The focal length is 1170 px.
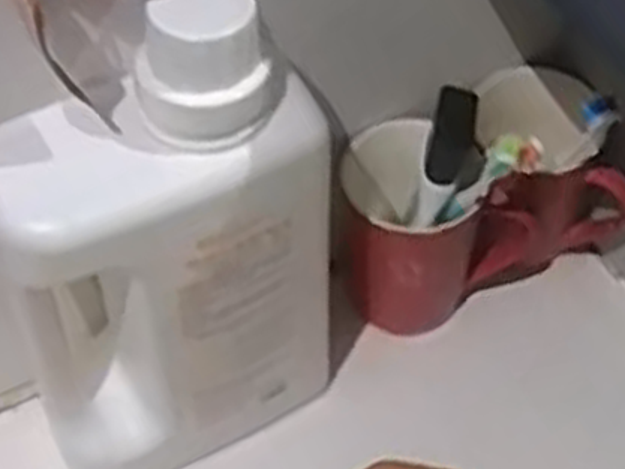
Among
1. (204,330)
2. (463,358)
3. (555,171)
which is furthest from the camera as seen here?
(463,358)

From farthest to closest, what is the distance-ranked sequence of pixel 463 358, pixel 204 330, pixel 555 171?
1. pixel 463 358
2. pixel 555 171
3. pixel 204 330

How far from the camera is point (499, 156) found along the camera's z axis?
0.578 metres

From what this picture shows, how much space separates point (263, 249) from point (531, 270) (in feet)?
0.811

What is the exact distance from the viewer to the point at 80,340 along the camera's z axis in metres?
0.689

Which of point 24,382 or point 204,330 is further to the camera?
point 24,382

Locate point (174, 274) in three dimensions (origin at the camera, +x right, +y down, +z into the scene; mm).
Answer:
(-63, 18, 539)

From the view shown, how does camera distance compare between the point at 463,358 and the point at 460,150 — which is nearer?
the point at 460,150

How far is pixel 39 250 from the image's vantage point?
0.496m

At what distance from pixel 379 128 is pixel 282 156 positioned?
17.0 centimetres

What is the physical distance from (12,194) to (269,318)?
0.514 ft

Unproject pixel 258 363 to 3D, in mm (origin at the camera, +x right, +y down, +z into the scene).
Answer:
(-28, 67, 624)

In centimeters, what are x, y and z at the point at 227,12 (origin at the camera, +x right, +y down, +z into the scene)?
(-3.6, -9.4, 48.7)

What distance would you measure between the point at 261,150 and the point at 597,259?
1.050 feet

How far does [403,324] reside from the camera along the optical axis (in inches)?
28.39

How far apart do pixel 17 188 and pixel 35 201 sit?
0.035ft

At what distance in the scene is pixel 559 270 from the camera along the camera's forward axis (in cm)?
75.6

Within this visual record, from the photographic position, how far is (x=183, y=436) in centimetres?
65.2

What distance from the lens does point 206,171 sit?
50.9 centimetres

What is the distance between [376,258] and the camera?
65.1cm

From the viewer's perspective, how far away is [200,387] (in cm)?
61.9

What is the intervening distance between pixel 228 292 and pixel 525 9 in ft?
0.821
